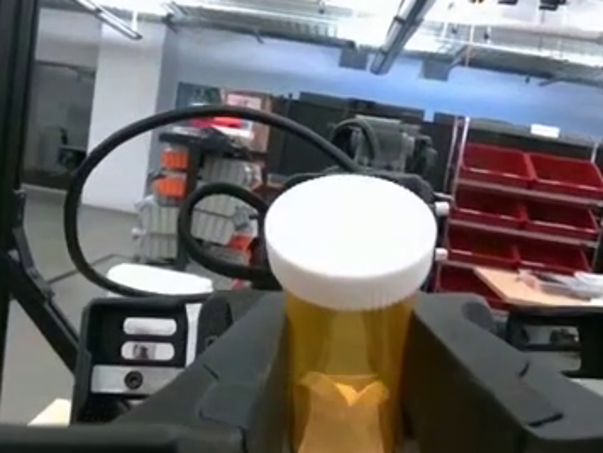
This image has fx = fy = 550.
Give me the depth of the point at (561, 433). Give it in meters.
0.06 m.
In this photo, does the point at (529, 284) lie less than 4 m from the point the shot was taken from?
Yes.
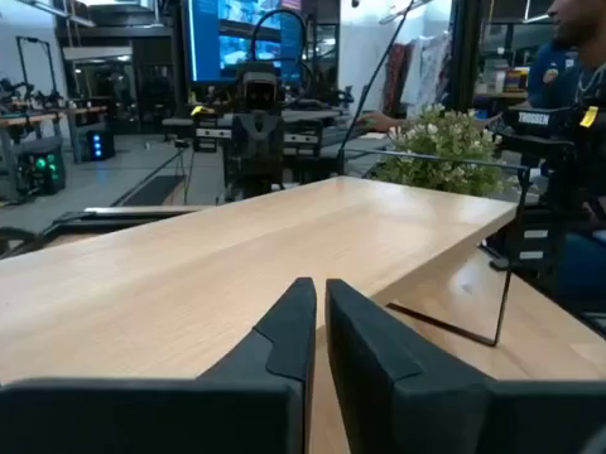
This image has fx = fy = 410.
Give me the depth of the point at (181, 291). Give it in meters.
0.21 m.
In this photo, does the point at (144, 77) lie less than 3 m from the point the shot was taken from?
No.
